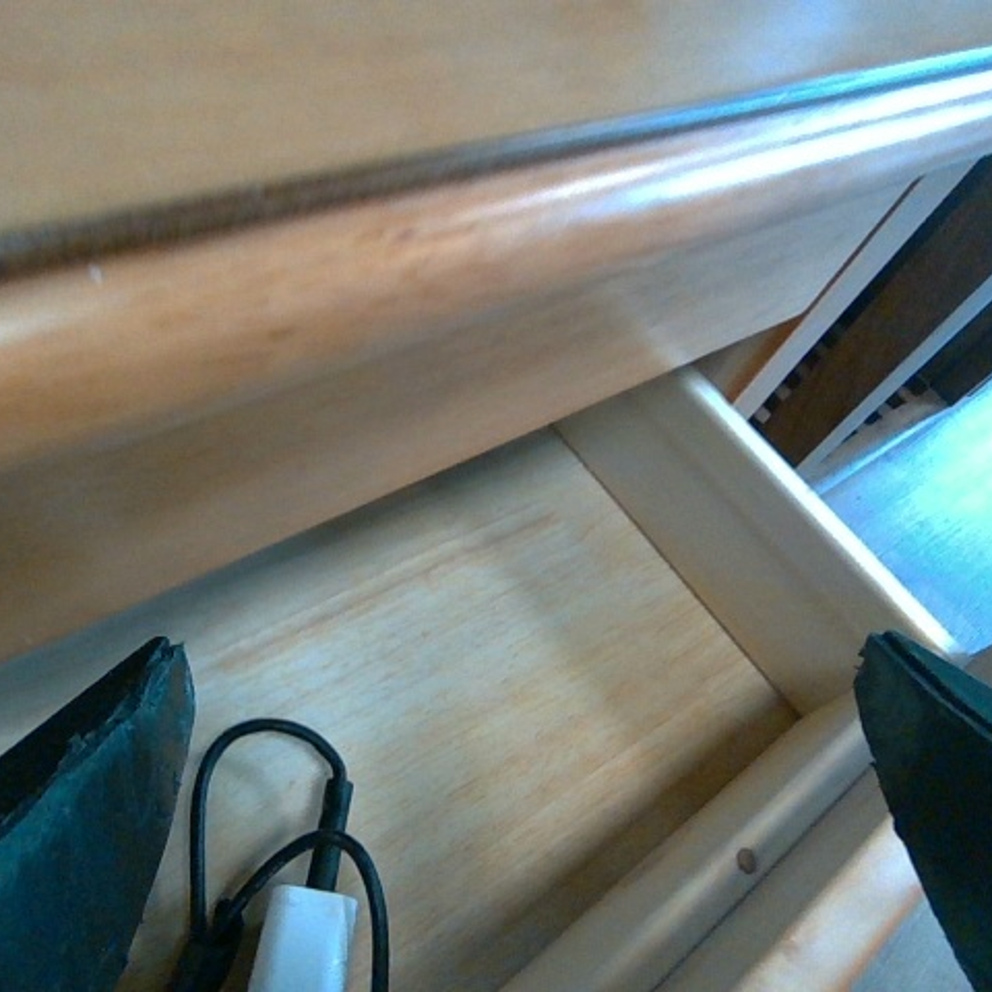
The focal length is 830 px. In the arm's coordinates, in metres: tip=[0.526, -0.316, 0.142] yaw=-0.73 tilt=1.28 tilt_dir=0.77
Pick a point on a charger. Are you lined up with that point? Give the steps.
Charger: pixel (298, 941)
Where the gripper would land if lowered straight down: (340, 962)
Gap right in the image ≈ -0.011 m
Gap up in the image ≈ 0.003 m
Image right, in the arm's axes = (cos(yaw), sin(yaw)) = (cos(-0.73), sin(-0.73)) = (0.745, -0.667)
Image up, in the arm's axes = (-sin(yaw), cos(yaw)) = (0.667, 0.745)
Move = gap right × image right + gap up × image up = -0.011 × (0.745, -0.667) + 0.003 × (0.667, 0.745) = (-0.006, 0.010) m
New position = tip + move = (0.526, -0.316) + (-0.006, 0.010) = (0.520, -0.306) m
Length of the move = √((-0.006)² + 0.010²) = 0.012 m
Lined up (within 0.02 m)? 0.012 < 0.02, so yes
